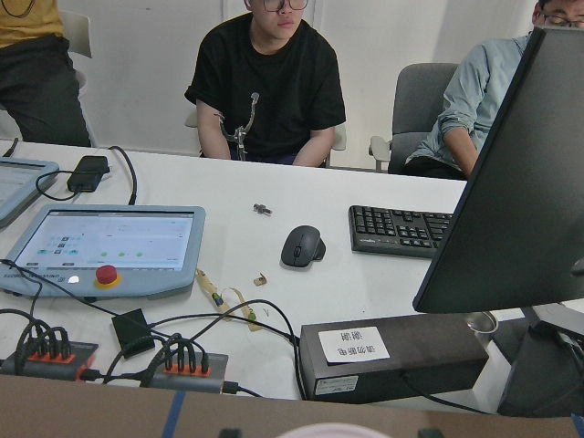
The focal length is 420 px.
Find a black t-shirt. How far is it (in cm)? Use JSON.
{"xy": [297, 82], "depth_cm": 129.6}
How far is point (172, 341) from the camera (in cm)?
49.3
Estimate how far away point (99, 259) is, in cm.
67.4
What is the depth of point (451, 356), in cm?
52.7
